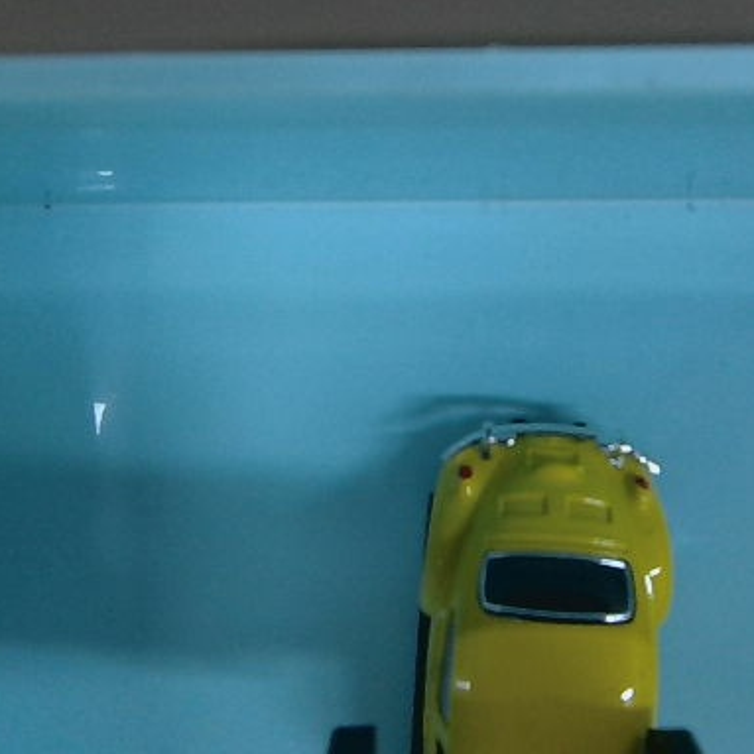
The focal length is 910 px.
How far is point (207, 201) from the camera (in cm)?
18.7
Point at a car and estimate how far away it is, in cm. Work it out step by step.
Position in the image: (546, 548)
Opposite edges: (422, 587), (672, 587)
Size in the image = 672 - 422 = 250 px
Physical size ≈ 4.4 cm
Depth = focal length * physical size / size in the image = 910 * 4.4 / 250 = 16.0 cm
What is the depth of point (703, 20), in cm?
18.3
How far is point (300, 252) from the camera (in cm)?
18.7
